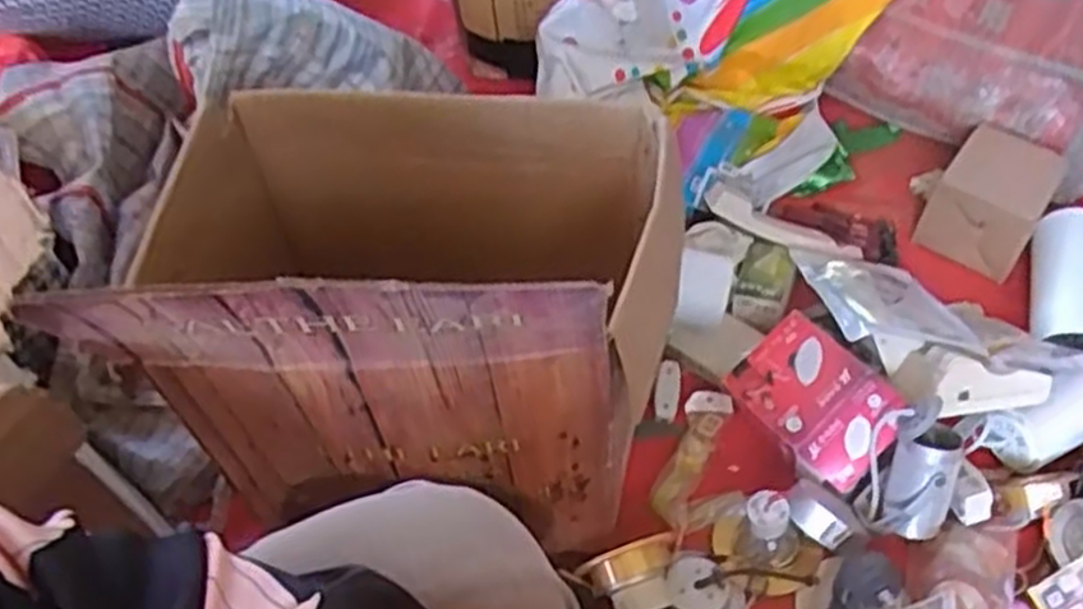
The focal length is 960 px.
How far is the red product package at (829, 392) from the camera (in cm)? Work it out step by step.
Edge pixels: (749, 352), (881, 455)
Actual size ≈ 15.7 cm
Size in pixels = sqrt((881 - 749)^2 + (455 - 352)^2) = 167 px
Distance from the camera = focal length * actual size / size in pixels = 960 * 15.7 / 167 = 90.3 cm
